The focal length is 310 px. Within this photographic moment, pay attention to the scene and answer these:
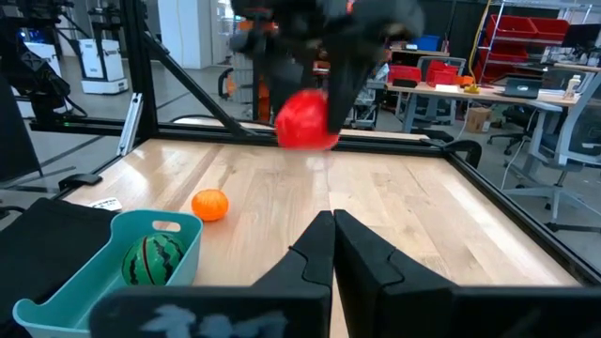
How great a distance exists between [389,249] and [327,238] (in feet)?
0.052

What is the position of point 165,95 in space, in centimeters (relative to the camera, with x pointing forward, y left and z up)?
(361.7, 161.7, 90.6)

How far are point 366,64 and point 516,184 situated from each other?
294.6 cm

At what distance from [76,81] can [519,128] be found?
5413 millimetres

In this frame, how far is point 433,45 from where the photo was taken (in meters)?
3.611

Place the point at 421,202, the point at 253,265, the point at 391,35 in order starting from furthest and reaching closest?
the point at 421,202
the point at 253,265
the point at 391,35

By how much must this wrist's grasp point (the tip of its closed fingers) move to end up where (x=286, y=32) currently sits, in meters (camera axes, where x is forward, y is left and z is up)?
(0.150, 0.023, 0.137)

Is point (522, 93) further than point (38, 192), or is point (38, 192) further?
point (522, 93)

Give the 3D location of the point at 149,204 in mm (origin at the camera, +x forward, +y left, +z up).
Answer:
(468, 234, -51)

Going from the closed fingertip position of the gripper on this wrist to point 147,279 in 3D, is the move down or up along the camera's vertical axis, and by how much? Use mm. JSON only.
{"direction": "down", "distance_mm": 84}

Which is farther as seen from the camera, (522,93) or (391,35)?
(522,93)

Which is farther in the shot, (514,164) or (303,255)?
(514,164)

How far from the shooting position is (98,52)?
3.416 metres

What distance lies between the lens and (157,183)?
1.731 feet

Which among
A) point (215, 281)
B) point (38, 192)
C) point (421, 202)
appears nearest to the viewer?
point (215, 281)

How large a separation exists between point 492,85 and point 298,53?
9.089 feet

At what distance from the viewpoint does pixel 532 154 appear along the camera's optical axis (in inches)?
82.36

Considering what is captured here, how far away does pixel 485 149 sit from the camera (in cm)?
333.9

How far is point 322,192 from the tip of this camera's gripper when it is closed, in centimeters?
42.9

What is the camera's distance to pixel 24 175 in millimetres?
2093

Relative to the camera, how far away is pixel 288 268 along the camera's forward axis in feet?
0.208

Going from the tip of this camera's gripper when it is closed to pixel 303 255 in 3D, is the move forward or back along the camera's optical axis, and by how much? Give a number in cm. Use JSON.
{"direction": "back", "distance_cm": 4.0}

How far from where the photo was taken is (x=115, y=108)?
322.8 centimetres

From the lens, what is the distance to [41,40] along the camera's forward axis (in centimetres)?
305.2

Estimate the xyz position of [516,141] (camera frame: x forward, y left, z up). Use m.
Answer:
(3.360, -2.403, 0.333)

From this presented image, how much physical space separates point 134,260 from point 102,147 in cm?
283.6

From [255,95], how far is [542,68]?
11.180 ft
